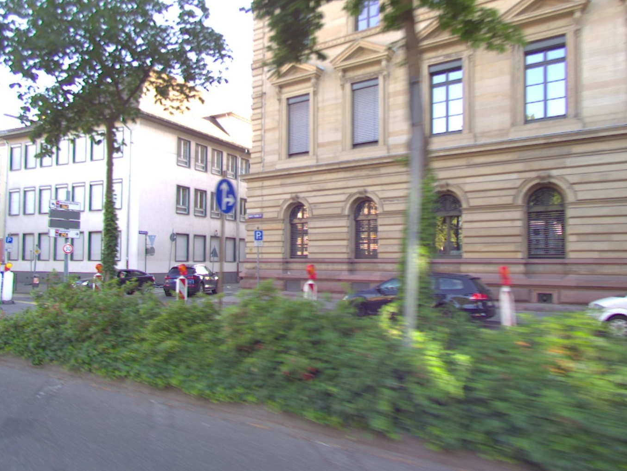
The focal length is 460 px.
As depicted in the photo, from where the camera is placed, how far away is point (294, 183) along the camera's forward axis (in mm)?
21165

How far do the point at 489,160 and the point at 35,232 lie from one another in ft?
110

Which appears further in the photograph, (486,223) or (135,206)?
(135,206)

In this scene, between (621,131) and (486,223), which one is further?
(486,223)

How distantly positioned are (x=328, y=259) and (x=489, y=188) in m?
7.16

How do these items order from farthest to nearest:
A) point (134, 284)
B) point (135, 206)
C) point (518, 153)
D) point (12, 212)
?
point (12, 212), point (135, 206), point (518, 153), point (134, 284)

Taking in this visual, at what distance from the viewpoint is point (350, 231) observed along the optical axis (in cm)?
1971

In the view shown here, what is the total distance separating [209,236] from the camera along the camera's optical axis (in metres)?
37.0

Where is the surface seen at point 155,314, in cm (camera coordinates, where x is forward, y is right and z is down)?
(763, -260, 126)

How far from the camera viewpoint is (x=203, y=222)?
36441mm

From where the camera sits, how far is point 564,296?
14.8m

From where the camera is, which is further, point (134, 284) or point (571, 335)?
point (571, 335)

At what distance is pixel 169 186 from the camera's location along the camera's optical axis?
33.5 meters

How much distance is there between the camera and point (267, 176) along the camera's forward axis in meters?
21.8

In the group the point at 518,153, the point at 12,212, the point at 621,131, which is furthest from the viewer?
the point at 12,212

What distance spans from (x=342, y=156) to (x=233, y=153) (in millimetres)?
21829

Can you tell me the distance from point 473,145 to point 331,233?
674 centimetres

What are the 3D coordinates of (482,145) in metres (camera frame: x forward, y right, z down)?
(16.30, 5.97, -3.09)

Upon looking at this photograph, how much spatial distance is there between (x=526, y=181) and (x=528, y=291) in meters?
3.65

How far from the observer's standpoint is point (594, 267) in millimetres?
14504

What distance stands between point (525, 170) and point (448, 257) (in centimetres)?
406

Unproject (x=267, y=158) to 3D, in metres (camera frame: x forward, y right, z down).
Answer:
(22.32, -2.19, -3.59)

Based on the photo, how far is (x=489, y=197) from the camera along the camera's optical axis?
1647 centimetres
